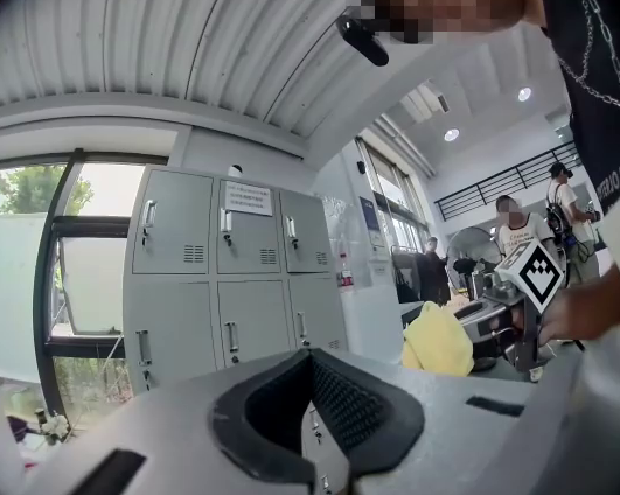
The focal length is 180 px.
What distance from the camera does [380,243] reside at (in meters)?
2.205

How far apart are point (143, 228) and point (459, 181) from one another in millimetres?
7300

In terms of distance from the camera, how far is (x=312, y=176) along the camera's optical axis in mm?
1846

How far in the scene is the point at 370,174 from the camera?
11.263 feet

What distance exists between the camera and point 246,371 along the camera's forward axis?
7.1cm

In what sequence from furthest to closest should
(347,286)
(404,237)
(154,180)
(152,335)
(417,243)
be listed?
(417,243) > (404,237) > (347,286) > (154,180) > (152,335)

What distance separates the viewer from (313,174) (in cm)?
187.5

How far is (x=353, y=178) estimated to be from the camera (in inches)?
92.88

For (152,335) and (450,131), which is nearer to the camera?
(152,335)

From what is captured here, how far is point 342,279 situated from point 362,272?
0.263 metres

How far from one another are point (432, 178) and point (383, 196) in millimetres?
4035

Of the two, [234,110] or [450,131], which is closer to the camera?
[234,110]

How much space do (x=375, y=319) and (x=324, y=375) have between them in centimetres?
100.7

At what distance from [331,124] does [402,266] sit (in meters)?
1.865

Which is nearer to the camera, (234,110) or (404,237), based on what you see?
(234,110)

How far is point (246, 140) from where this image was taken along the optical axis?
1487mm

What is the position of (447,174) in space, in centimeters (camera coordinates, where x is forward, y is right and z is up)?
(507.1, 474.0, 260.8)

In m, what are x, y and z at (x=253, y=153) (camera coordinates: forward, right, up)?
(1.486, -0.503, 0.866)

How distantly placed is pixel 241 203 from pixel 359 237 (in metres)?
0.940

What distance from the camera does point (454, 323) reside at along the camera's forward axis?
167 millimetres

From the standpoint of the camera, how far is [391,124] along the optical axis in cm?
384.9

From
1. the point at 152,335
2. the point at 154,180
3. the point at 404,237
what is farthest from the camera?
the point at 404,237

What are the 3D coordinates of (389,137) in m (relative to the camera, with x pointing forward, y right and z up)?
(4.223, 2.144, 3.027)
